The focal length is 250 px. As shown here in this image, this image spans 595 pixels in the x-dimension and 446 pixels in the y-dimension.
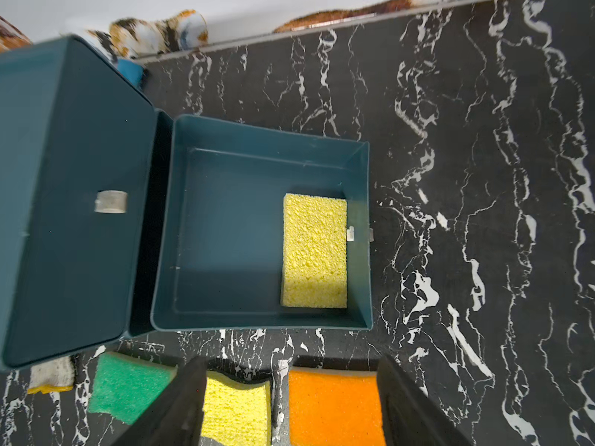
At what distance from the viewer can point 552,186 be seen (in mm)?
283

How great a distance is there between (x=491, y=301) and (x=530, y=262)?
57 mm

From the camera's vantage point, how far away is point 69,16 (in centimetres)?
42.6

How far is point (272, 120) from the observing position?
1.235ft

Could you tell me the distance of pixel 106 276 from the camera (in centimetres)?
17.9

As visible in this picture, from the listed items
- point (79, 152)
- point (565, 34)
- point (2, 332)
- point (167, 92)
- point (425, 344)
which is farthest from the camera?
point (167, 92)

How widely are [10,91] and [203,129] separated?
0.134 meters

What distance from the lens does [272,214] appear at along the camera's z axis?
307 mm

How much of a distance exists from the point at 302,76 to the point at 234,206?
22.2cm

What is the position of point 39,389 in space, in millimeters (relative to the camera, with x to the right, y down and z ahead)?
(-386, 233, 363)

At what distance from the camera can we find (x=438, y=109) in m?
0.325

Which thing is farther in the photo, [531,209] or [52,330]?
[531,209]

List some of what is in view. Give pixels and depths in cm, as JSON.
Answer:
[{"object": "orange sponge", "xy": [335, 410], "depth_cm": 27.0}, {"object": "wavy yellow sponge", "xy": [236, 410], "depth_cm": 29.0}]

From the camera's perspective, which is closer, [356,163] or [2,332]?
[2,332]

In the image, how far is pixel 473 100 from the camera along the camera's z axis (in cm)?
31.8

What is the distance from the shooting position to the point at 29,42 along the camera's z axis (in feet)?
1.569

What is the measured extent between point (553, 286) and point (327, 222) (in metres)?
0.244

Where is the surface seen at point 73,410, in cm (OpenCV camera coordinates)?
(-33.3, 26.0, 36.1)
